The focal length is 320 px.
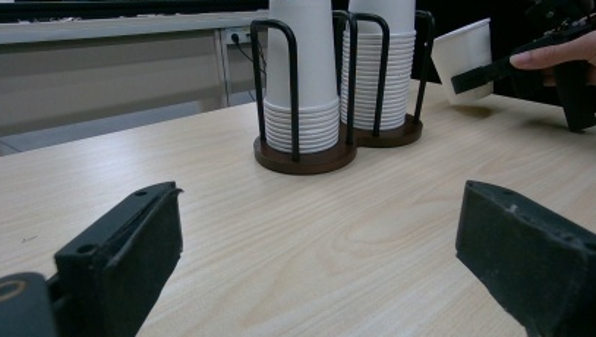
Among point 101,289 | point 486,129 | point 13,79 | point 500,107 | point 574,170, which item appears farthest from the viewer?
point 13,79

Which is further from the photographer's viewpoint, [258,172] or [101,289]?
[258,172]

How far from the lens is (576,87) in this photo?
0.333m

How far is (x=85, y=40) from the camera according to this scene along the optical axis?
1245 mm

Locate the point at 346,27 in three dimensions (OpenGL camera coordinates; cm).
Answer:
(5.1, 14.8, -33.5)

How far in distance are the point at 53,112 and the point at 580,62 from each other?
1.606m

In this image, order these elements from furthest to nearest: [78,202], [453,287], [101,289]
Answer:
1. [78,202]
2. [453,287]
3. [101,289]

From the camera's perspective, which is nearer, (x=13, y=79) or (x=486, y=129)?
(x=486, y=129)

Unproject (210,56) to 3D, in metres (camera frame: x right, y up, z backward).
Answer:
(-0.424, 0.540, -1.530)

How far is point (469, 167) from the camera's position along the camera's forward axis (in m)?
0.297

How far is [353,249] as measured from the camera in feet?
0.669

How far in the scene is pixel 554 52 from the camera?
324 mm

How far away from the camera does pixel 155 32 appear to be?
1368 mm

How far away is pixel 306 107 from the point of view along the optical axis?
0.283 meters

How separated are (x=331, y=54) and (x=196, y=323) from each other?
23.2 centimetres

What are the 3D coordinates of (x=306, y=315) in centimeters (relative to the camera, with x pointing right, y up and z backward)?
(0.4, -7.5, -16.1)

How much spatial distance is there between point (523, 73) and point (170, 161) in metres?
0.393

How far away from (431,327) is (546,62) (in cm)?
32.2

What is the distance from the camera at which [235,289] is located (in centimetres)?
17.7

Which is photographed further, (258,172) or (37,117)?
(37,117)

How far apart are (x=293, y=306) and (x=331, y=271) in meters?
0.033

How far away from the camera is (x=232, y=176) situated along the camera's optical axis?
29.2cm

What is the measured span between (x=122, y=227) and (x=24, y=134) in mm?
1600
